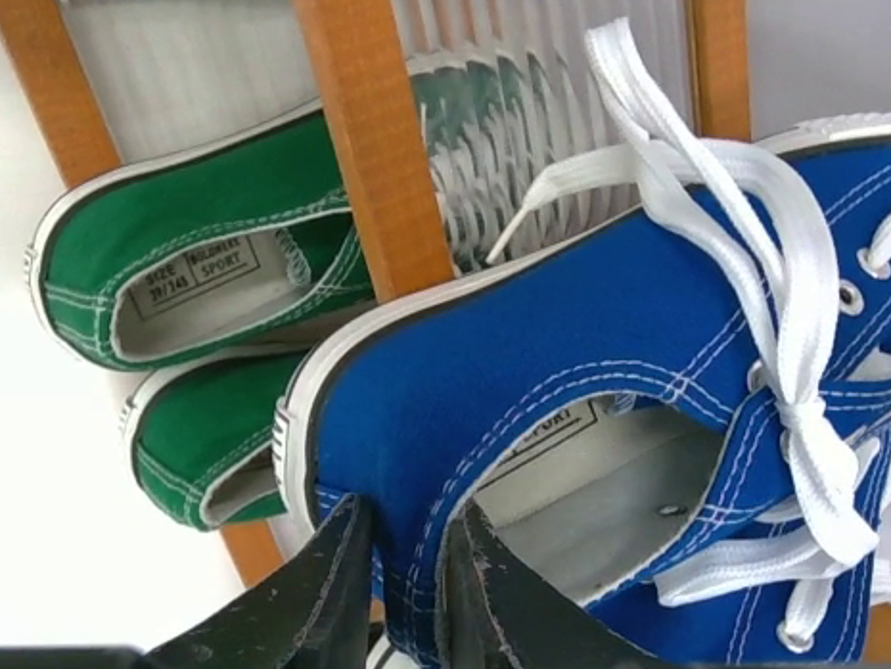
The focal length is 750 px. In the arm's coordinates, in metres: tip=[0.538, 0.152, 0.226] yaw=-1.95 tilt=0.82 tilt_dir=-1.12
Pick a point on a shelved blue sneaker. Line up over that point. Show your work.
Shelved blue sneaker: pixel (677, 397)
Going straight down, the gripper lands at: (126, 339)
Offset right in the picture ≈ 0.048 m
Offset up in the picture ≈ 0.021 m, ignoring height (the point only appears below the landing spot because of the viewpoint)
Picture right, in the arm's axes = (cos(yaw), sin(yaw)) = (cos(-1.95), sin(-1.95)) = (-0.370, -0.929)
Picture up, in the arm's axes = (-sin(yaw), cos(yaw)) = (0.929, -0.370)
Move = offset right × picture right + offset up × picture up = 0.048 × (-0.370, -0.929) + 0.021 × (0.929, -0.370) = (0.002, -0.052) m
Target = tip + move = (0.538, 0.152) + (0.002, -0.052) = (0.540, 0.100) m
Distance to move = √(0.002² + (-0.052)²) = 0.052 m
Already lined up (within 0.02 m)? 0.052 ≥ 0.02, so no
